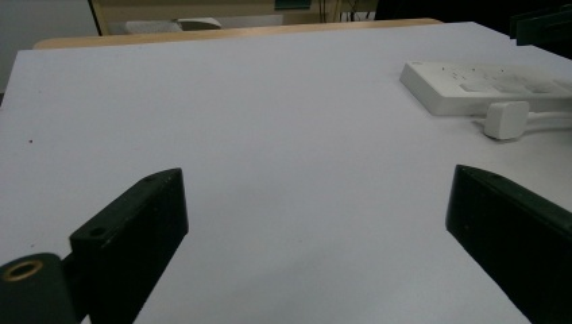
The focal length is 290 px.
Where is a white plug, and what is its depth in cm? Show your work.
Pixel: (507, 119)
Opposite edges: (484, 120), (526, 120)
Size in the image = 526 - 484 = 42 px
True size ≈ 3.9 cm
Distance = focal length · true size / size in the image = 290 · 3.9 / 42 = 26.9 cm
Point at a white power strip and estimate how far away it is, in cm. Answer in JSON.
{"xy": [486, 84], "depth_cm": 33.5}
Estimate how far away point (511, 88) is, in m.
0.334
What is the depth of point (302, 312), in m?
0.152
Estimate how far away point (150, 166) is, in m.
0.219
